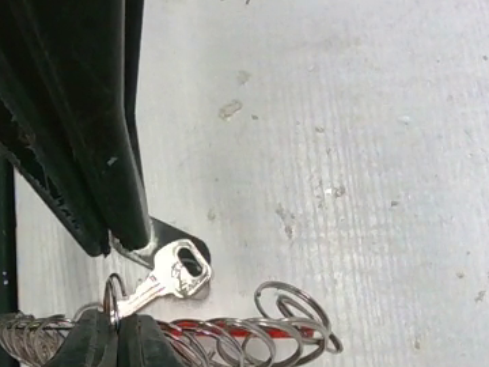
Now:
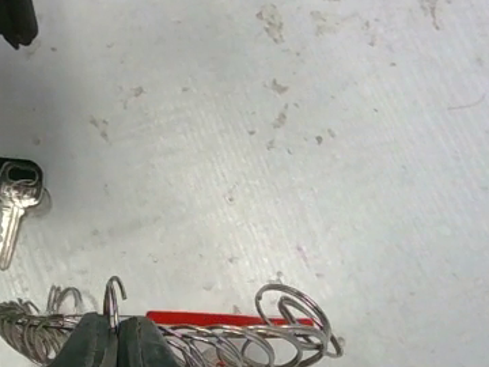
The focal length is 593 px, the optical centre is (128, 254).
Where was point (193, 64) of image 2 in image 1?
[411, 176]
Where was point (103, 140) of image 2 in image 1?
[286, 236]
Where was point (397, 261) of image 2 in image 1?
out of view
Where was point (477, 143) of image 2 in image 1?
out of view
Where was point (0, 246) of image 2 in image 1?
hidden
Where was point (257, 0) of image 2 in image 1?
out of view
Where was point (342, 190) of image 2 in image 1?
out of view
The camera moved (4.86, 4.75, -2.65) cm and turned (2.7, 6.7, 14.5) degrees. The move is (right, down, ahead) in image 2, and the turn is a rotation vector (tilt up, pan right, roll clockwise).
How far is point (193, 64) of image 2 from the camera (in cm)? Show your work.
In image 1: (411, 176)
Lens distortion: small
With the camera's turn undone = (411, 176) rotated by (-2.7, -6.7, -14.5) degrees = (306, 151)
Shift in x = 306 - 193 = 113 px
Pixels from centre = 306 - 128 = 178 px
Depth = (focal length * move right - pixels from centre * move ahead) / shift = (593 * 4.86 - 178 * (-2.65)) / 113 = (2881.98 - (-471.7)) / 113 = 3353.68 / 113 = 29.7 cm
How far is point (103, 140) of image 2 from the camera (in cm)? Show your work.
In image 1: (286, 236)
Lens distortion: small
With the camera's turn undone = (286, 236) rotated by (-2.7, -6.7, -14.5) degrees = (208, 234)
Shift in x = 208 - 103 = 105 px
Pixels from centre = 208 - 128 = 80 px
Depth = (focal length * move right - pixels from centre * move ahead) / shift = (593 * 4.86 - 80 * (-2.65)) / 105 = (2881.98 - (-212)) / 105 = 3093.98 / 105 = 29.5 cm
